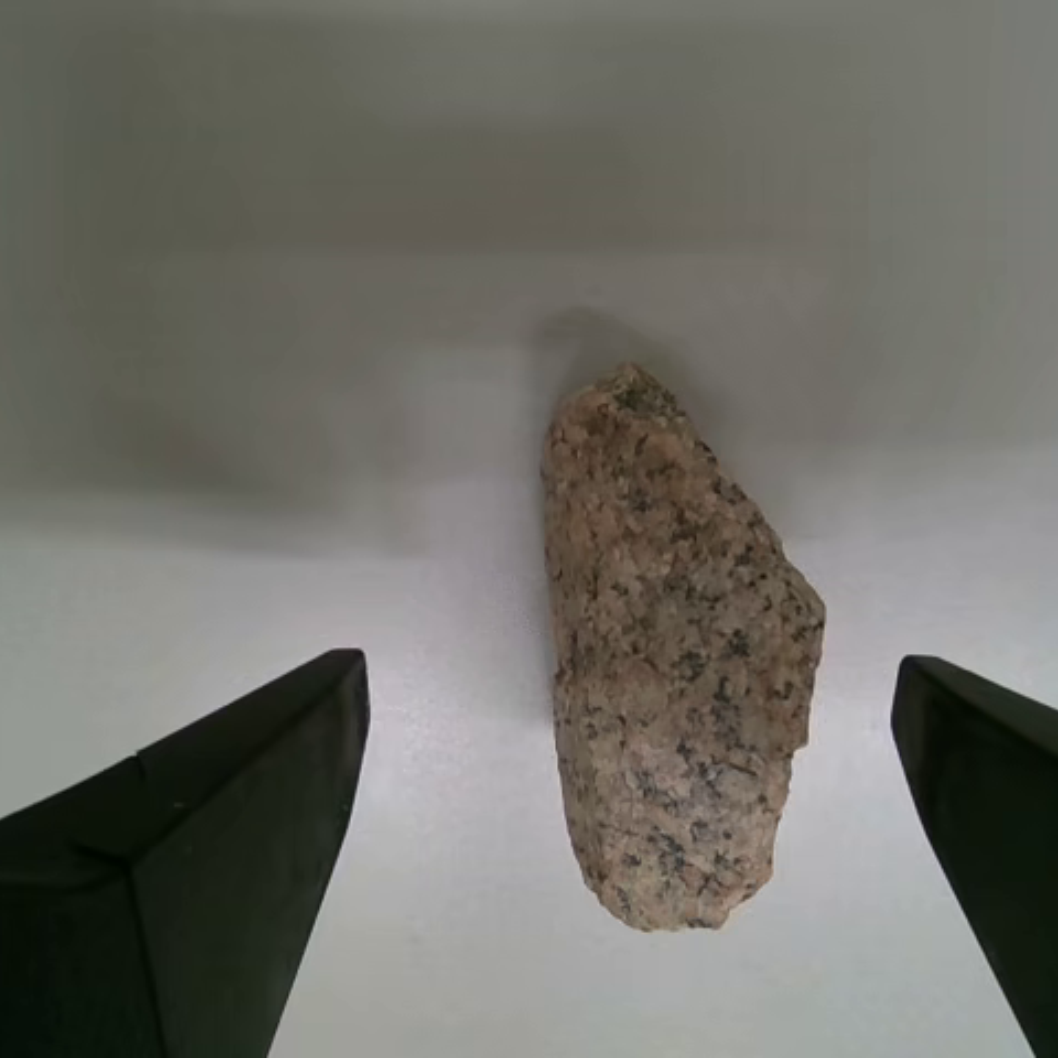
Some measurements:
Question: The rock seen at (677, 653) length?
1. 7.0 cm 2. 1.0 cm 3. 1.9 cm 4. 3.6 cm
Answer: 1

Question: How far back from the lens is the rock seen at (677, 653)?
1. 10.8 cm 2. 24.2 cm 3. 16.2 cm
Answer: 1

